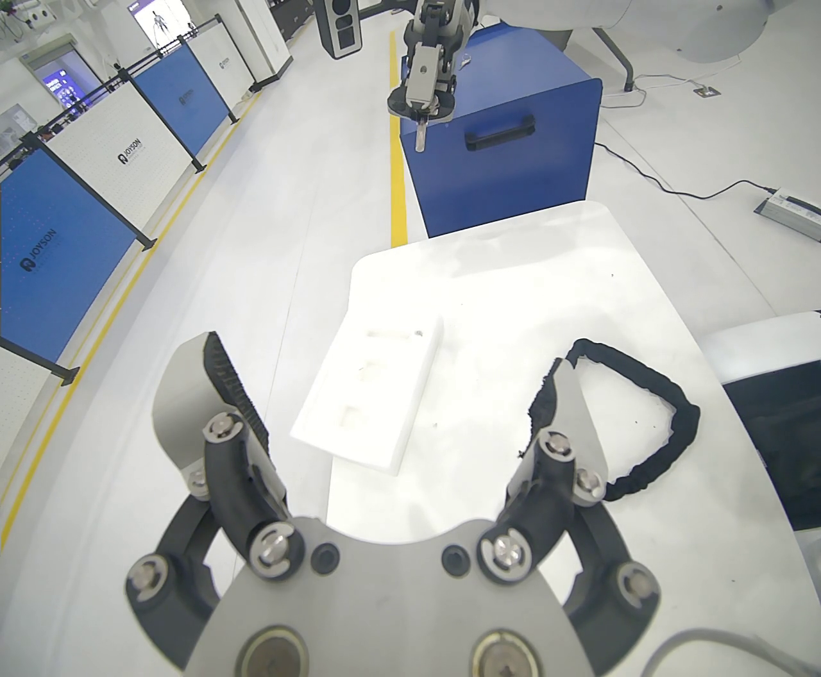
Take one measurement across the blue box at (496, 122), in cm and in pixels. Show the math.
Physical size ≈ 40.8 cm
Edge pixels: (403, 145), (600, 97)
Size in the image = sqrt((600 - 403)^2 + (145 - 97)^2) = 203 px
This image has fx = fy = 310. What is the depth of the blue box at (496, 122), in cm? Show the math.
Depth = focal length * physical size / size in the image = 310 * 40.8 / 203 = 62.3 cm
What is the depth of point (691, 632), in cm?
28.4
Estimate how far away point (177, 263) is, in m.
2.489
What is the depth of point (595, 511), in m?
0.079
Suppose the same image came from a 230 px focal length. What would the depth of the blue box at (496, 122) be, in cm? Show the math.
Depth = focal length * physical size / size in the image = 230 * 40.8 / 203 = 46.2 cm
